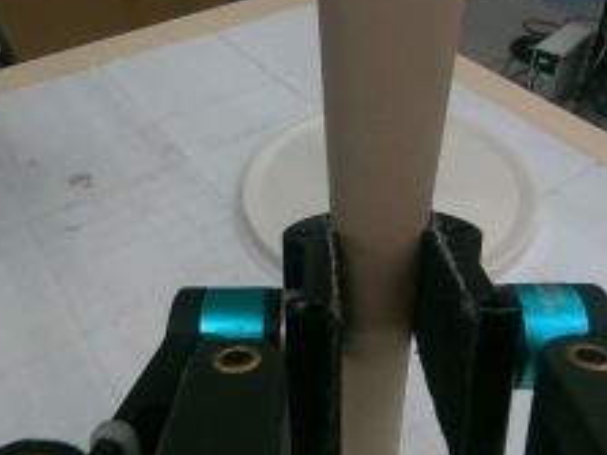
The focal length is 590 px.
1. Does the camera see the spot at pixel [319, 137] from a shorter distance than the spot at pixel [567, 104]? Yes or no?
Yes.
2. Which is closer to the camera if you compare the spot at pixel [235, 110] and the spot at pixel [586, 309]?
The spot at pixel [586, 309].
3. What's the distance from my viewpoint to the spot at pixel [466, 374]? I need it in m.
About 0.075 m.
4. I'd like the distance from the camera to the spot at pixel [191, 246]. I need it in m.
About 0.400 m.
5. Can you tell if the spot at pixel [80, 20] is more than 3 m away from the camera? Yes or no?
No.
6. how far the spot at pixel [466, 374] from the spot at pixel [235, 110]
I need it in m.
About 0.478 m.
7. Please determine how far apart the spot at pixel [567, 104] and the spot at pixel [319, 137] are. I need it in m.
About 1.441 m.
